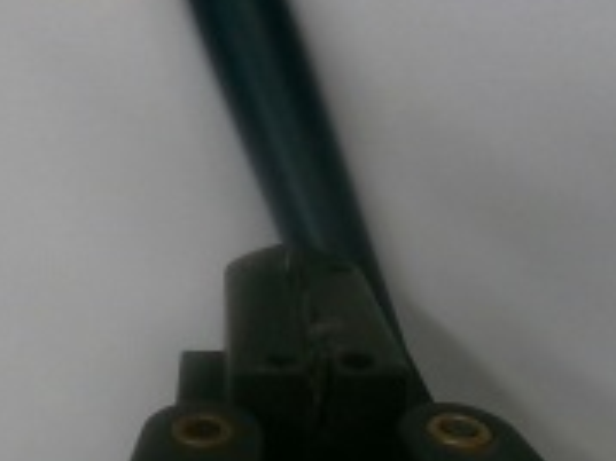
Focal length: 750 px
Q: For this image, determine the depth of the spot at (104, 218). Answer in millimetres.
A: roughly 118 millimetres
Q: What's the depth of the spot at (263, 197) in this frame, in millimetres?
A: roughly 108 millimetres
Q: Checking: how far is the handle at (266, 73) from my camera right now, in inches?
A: roughly 3.9 inches
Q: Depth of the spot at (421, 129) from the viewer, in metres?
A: roughly 0.122 metres
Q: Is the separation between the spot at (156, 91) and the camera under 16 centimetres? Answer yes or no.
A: yes
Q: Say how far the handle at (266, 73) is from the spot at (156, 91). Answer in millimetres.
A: roughly 36 millimetres
